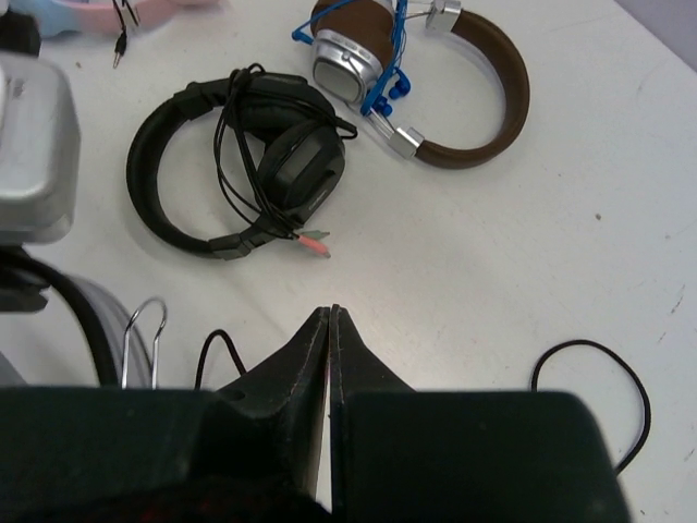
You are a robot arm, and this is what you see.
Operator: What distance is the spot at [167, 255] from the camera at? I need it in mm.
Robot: It's 378 millimetres away.
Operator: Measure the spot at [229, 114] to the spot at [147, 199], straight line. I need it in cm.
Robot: I get 10.1 centimetres.
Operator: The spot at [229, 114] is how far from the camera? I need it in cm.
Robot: The spot at [229, 114] sits about 33.4 centimetres away.
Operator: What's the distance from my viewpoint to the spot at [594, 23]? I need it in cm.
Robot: The camera is 46.8 centimetres from the spot at [594, 23].
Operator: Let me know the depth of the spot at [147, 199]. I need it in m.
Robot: 0.357 metres or so.
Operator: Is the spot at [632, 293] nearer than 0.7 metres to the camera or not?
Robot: yes
